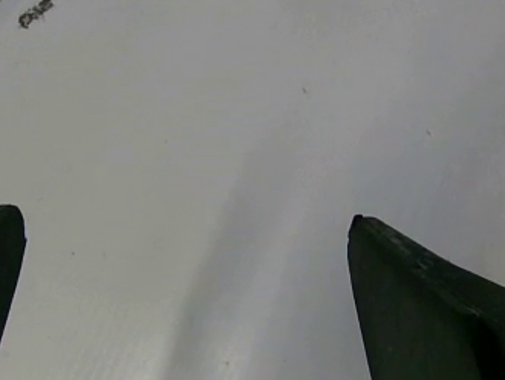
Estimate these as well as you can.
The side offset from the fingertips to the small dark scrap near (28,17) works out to 4.7 inches to the left.
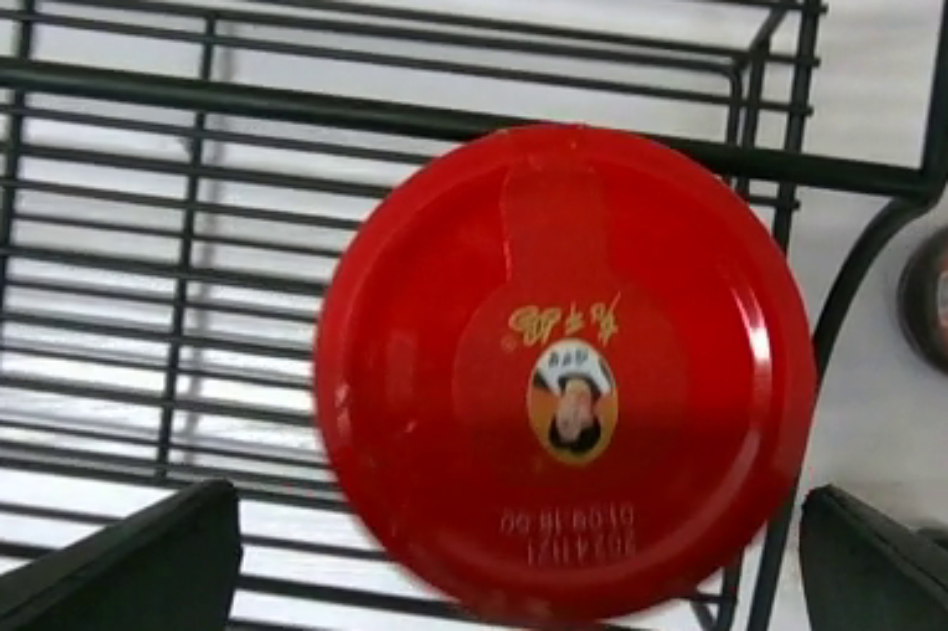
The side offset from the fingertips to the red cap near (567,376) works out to 0.3 inches to the right.
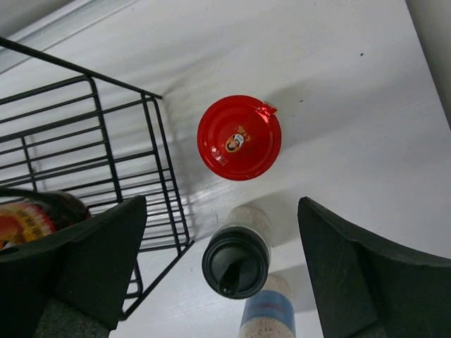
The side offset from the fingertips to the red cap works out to 0.4 inches to the right.
